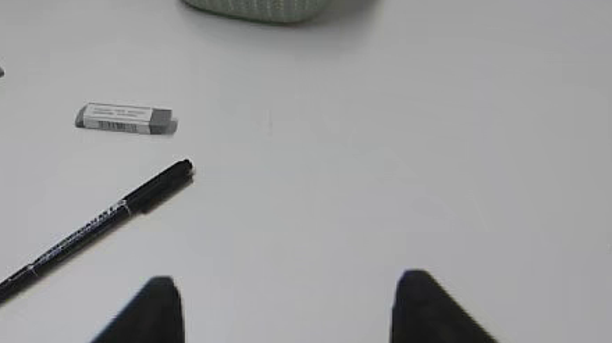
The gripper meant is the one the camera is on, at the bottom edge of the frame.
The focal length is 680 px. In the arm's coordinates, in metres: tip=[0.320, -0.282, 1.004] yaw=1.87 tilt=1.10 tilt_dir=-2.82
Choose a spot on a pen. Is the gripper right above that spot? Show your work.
Pen: at (89, 232)
Where the gripper would land: below the picture
Offset right in the picture ≈ -0.119 m
Offset up in the picture ≈ 0.167 m
Picture right, in the arm's axes = (cos(yaw), sin(yaw)) = (cos(1.87), sin(1.87)) = (-0.295, 0.956)
Picture up, in the arm's axes = (-sin(yaw), cos(yaw)) = (-0.956, -0.295)
Move = offset right · picture right + offset up · picture up = -0.119 · (-0.295, 0.956) + 0.167 · (-0.956, -0.295) = (-0.125, -0.163) m
Goal = tip + move = (0.320, -0.282) + (-0.125, -0.163) = (0.195, -0.445) m
Distance to move = √((-0.125)² + (-0.163)²) = 0.205 m
Lined up (within 0.02 m)? 0.205 ≥ 0.02, so no
